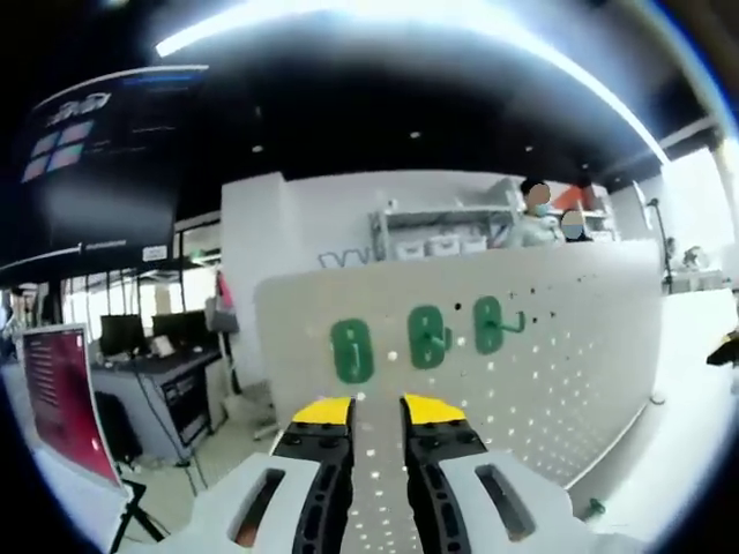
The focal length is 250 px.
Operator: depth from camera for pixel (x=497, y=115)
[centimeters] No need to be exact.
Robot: 191 centimeters
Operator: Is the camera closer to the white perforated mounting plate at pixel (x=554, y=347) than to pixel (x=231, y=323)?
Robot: yes
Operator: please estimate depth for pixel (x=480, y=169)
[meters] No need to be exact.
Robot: 2.76 meters
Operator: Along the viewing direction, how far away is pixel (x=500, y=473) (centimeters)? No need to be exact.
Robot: 4 centimeters
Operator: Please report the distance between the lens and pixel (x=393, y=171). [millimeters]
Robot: 2754 millimeters
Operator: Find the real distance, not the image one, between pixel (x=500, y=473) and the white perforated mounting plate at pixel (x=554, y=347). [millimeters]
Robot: 200 millimeters
